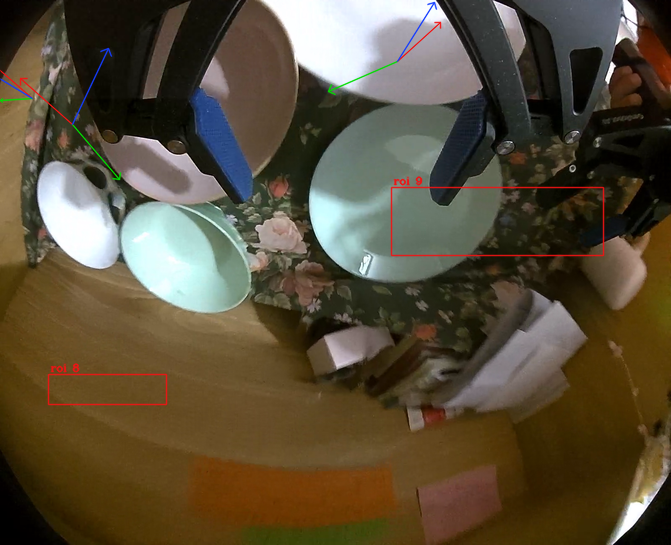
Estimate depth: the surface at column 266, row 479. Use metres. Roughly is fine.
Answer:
0.17
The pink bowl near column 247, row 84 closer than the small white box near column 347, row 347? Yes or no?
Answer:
yes
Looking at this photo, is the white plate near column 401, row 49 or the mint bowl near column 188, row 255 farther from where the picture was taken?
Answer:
mint bowl
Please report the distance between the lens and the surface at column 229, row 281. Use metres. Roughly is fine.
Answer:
0.26
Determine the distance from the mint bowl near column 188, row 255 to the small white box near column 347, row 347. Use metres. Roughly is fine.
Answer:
0.20
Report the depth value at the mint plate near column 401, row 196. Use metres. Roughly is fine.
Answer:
0.23
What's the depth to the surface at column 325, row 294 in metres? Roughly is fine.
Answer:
0.25
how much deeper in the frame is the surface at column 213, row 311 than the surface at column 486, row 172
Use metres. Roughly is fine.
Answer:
0.06
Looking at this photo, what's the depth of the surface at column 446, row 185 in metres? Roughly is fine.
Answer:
0.09
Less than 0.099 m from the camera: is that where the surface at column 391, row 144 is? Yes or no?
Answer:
no
